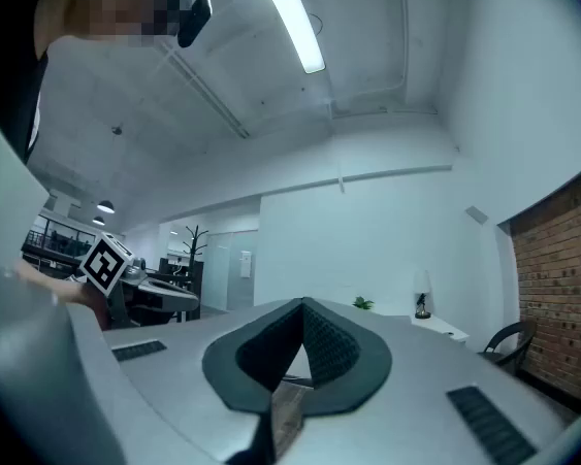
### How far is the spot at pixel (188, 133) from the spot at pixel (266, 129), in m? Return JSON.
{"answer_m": 1.70}

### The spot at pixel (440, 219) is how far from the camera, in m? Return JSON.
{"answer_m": 1.08}

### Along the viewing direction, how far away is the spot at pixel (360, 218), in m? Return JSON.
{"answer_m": 1.41}

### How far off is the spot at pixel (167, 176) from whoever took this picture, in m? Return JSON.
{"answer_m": 3.53}

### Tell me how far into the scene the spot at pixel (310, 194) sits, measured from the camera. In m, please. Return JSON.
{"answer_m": 1.70}

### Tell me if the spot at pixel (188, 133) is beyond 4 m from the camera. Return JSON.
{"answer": false}

